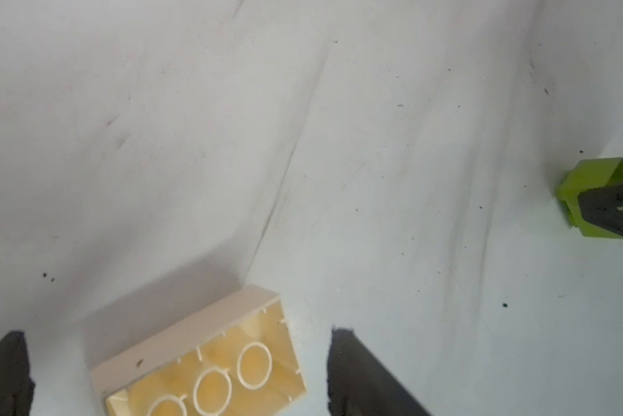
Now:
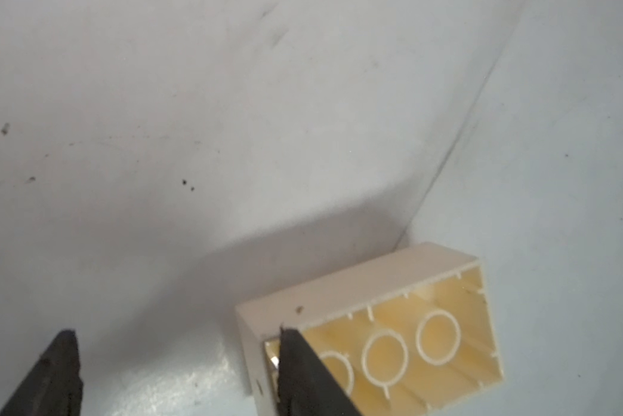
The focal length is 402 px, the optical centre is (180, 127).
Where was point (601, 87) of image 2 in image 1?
[374, 155]
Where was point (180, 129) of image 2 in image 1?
[38, 227]
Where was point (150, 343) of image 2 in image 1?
out of view
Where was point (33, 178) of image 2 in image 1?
out of view
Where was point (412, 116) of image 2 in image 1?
[236, 193]
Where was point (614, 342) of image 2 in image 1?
[411, 352]
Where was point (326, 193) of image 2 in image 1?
[171, 265]
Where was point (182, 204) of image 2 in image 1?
[43, 294]
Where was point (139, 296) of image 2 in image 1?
hidden
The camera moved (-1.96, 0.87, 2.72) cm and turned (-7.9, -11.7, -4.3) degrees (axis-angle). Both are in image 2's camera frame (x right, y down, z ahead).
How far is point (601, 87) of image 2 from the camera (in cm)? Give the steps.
In image 1: (374, 155)
Lens distortion: small
Without the rotation = (374, 155) rotated by (7.9, 11.7, 4.3) degrees = (486, 119)
Parallax in x = 486 - 601 = -115 px
Pixels from centre = 486 - 180 = 306 px
Depth = (focal length * move right - pixels from centre * move ahead) / parallax = (402 * (-1.96) - 306 * 2.72) / (-115) = (-787.92 - 832.32) / (-115) = -1620.24 / (-115) = 14.1 cm
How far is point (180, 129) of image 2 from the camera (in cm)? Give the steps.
In image 1: (38, 227)
Lens distortion: small, but non-square pixels can throw off triangulation
Depth by eye ≈ 11.2 cm
